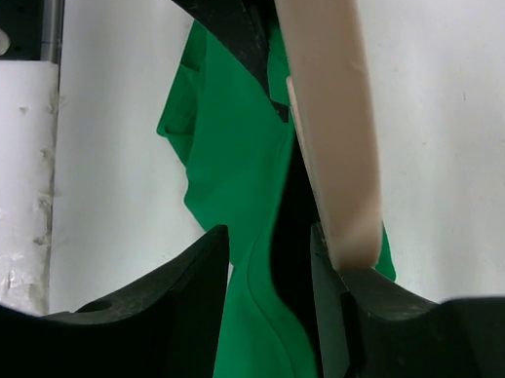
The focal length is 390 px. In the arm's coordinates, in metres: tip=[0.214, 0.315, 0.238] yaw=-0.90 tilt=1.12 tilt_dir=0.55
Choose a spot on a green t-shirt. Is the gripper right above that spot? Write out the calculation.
Green t-shirt: pixel (221, 126)
Going straight down, the gripper lands at: (226, 258)
Offset right in the image ≈ -0.009 m
Offset up in the image ≈ 0.107 m
Image right, in the arm's axes = (cos(yaw), sin(yaw)) = (cos(-0.90), sin(-0.90)) = (0.622, -0.783)
Image up, in the arm's axes = (-sin(yaw), cos(yaw)) = (0.783, 0.622)
Move = offset right · image right + offset up · image up = -0.009 · (0.622, -0.783) + 0.107 · (0.783, 0.622) = (0.078, 0.074) m
New position = tip + move = (0.214, 0.315) + (0.078, 0.074) = (0.292, 0.389) m
Distance to move = √(0.078² + 0.074²) = 0.108 m
Lined up (within 0.02 m)? 0.108 ≥ 0.02, so no
